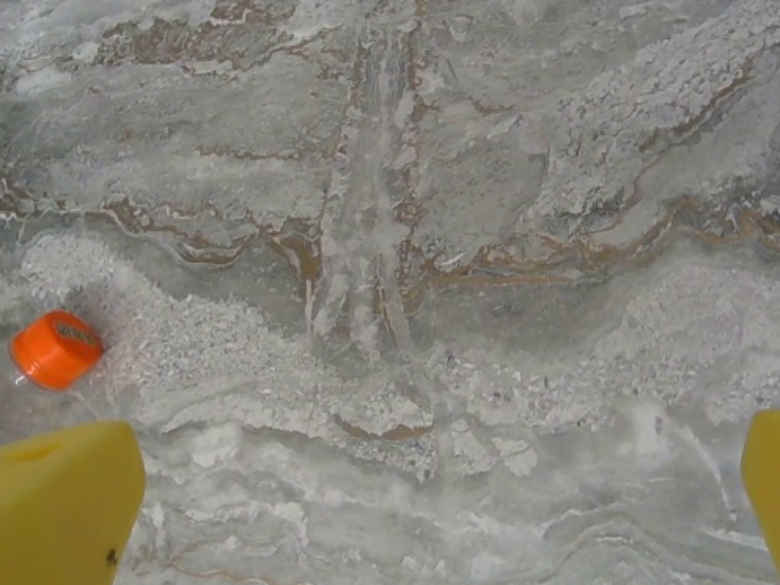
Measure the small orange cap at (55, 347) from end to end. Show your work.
Actual size ≈ 3.0 cm
Edge pixels: (33, 320), (79, 378)
Apparent size = √((79 - 33)² + (378 - 320)²) = 74 px
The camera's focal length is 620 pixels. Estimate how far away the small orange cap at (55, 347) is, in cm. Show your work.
Distance from the camera = focal length · actual size / apparent size = 620 · 3.0 / 74 = 25.1 cm
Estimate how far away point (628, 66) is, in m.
0.245
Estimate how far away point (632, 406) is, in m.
0.212
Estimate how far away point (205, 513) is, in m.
0.245
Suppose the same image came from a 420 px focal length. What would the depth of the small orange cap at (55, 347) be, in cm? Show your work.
Distance from the camera = focal length · actual size / apparent size = 420 · 3.0 / 74 = 17.0 cm
